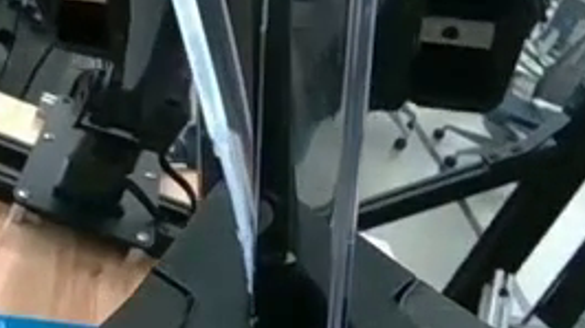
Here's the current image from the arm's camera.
The z-distance from the camera to the point at (29,298) is 53.3 cm.
In camera coordinates, the point at (183,124) has a depth of 59.0 cm.
The distance between the camera and the point at (511,7) comes out to 25.4 cm.
The real-world distance between the point at (361,271) and the point at (97,12) is approximately 22.7 cm.
In camera coordinates, the point at (7,25) has a depth of 261.5 cm.
